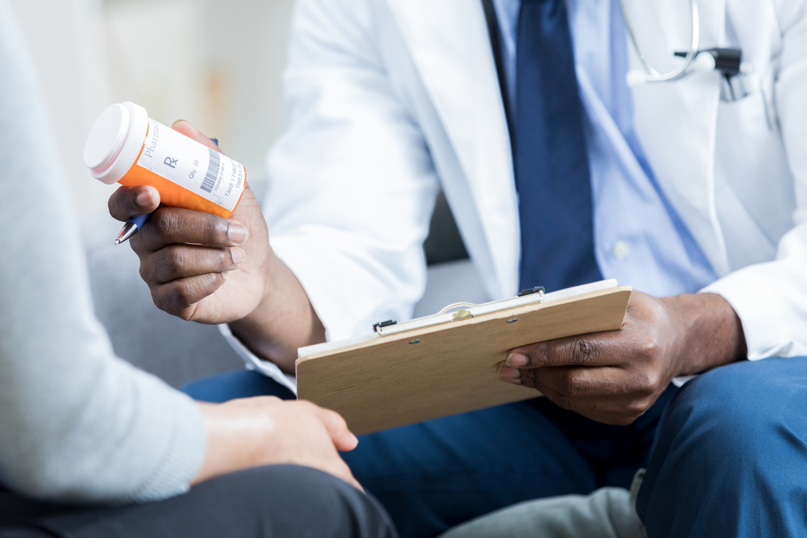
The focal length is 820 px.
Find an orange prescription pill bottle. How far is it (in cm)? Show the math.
Location: (161, 162)
Edges: (91, 130), (241, 196)
Apparent span = √((241 − 91)² + (196 − 130)²) = 164 px
True span ≈ 8.9 cm
Distance = focal length × true span / apparent span = 820 × 8.9 / 164 = 44.5 cm
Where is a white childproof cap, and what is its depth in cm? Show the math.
Location: (115, 141)
Edges: (97, 179), (134, 103)
Apparent span = √((134 − 97)² + (179 − 103)²) = 85 px
True span ≈ 4.4 cm
Distance = focal length × true span / apparent span = 820 × 4.4 / 85 = 42.4 cm
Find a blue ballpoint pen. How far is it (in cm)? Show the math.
Location: (140, 219)
Edges: (115, 244), (218, 140)
Apparent span = √((218 − 115)² + (244 − 140)²) = 146 px
True span ≈ 8.5 cm
Distance = focal length × true span / apparent span = 820 × 8.5 / 146 = 47.7 cm
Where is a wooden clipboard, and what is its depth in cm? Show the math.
Location: (444, 362)
Edges: (301, 398), (625, 309)
Apparent span = √((625 − 301)² + (398 − 309)²) = 336 px
True span ≈ 19.9 cm
Distance = focal length × true span / apparent span = 820 × 19.9 / 336 = 48.6 cm
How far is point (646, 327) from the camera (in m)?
0.525
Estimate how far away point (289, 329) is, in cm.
61.9
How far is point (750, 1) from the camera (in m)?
0.647
